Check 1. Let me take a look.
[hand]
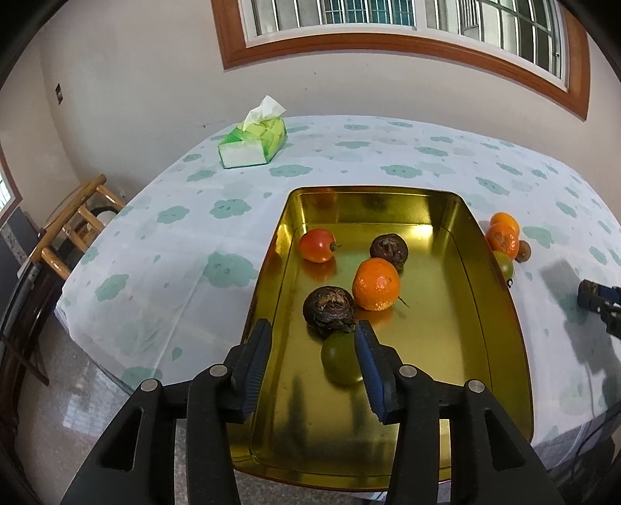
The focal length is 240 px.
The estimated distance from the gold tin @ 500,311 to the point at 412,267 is 95mm.
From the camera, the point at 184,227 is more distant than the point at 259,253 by 50mm.
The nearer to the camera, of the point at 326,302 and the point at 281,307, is the point at 326,302.
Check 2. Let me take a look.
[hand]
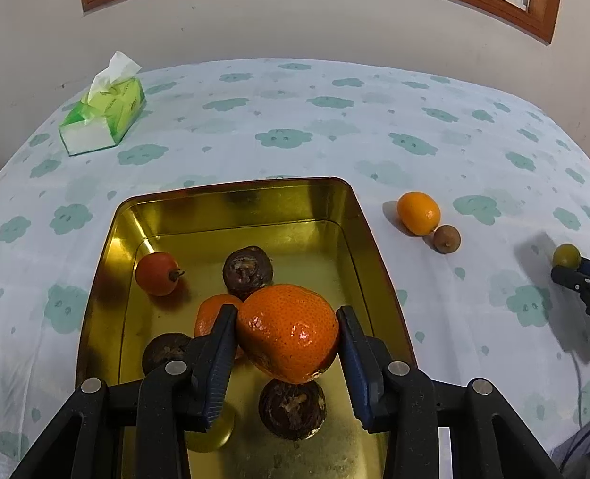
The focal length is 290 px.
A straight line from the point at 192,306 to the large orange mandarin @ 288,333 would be 119mm long.
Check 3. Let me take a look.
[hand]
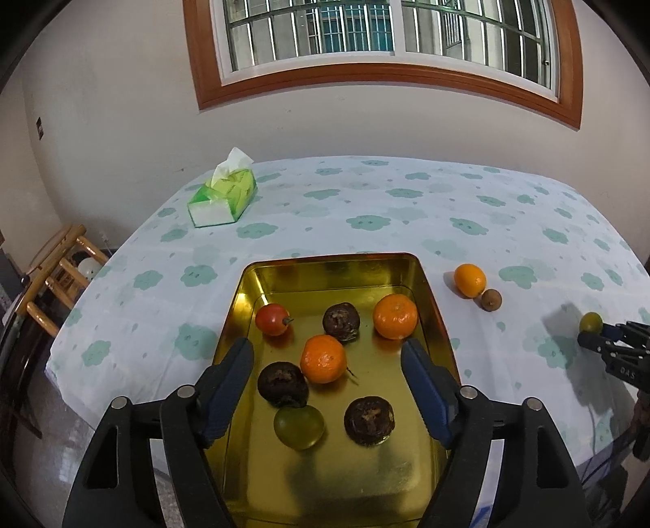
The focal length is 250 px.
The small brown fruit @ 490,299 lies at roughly 221mm from the camera.
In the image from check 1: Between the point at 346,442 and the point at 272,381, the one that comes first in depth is the point at 346,442.
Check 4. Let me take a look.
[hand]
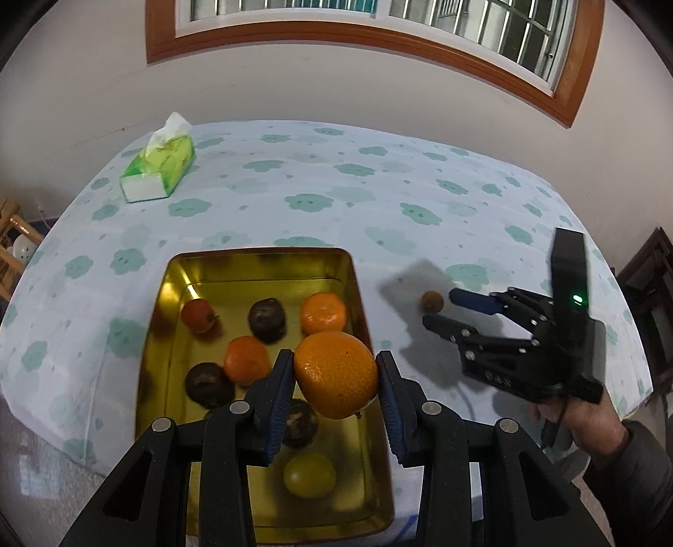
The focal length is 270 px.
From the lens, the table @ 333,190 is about 389mm away.
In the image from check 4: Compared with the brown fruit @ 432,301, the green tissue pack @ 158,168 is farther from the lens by 62mm.
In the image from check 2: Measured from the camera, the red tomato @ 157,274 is 180mm away.
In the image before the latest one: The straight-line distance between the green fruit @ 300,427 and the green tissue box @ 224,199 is 367mm.
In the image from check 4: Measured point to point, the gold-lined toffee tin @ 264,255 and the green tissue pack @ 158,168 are 264mm apart.
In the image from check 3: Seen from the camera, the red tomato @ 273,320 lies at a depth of 225mm.
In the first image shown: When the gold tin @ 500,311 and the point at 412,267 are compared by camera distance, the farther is the point at 412,267.
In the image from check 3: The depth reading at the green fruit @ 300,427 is 148mm.
